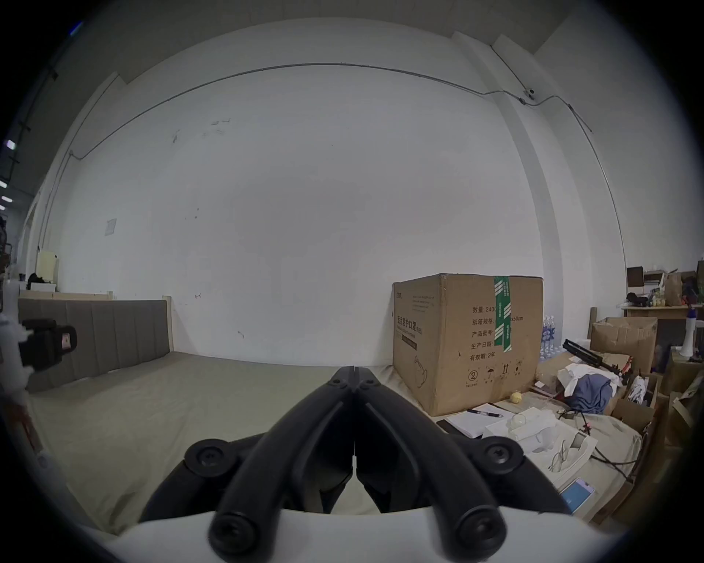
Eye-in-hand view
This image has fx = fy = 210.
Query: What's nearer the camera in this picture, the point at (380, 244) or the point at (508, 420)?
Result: The point at (508, 420)
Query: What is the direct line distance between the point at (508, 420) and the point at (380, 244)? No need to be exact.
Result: 1.1 metres
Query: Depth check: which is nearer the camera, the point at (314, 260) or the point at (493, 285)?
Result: The point at (493, 285)
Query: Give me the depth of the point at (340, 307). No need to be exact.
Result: 1.2 metres
